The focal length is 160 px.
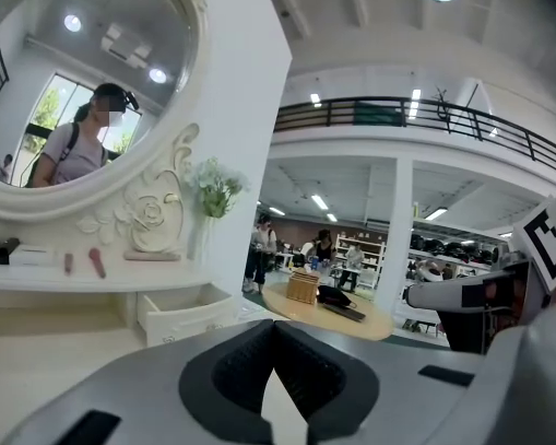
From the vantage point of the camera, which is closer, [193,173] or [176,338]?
[176,338]

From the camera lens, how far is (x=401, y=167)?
201.4cm

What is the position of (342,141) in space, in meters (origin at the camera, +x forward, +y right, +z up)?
(2.533, 1.058, 1.344)

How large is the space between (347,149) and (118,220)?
113.76 inches

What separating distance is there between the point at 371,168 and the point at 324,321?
9.664 ft

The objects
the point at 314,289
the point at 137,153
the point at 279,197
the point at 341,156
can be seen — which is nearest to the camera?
the point at 137,153

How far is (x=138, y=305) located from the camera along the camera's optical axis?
178 mm

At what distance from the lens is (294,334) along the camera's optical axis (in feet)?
0.262

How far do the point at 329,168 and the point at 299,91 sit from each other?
183.8cm

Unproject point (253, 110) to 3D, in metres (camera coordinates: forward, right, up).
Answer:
(0.564, -0.086, 0.422)

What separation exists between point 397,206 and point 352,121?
1.695m

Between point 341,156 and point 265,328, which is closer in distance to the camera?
point 265,328

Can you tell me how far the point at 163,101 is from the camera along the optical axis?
0.887 feet

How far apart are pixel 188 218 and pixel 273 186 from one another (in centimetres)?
404.2

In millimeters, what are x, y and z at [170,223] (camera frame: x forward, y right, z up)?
(324, -235, 1)

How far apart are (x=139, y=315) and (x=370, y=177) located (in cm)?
361.2

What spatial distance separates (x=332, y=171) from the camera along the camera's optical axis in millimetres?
3263

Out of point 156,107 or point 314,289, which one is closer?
point 156,107

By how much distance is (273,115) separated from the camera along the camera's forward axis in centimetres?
71.4

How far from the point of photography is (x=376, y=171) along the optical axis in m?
2.672

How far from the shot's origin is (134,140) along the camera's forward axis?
0.236 m

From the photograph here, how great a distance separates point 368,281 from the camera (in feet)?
12.056

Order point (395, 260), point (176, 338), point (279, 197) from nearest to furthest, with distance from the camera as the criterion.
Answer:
point (176, 338), point (395, 260), point (279, 197)
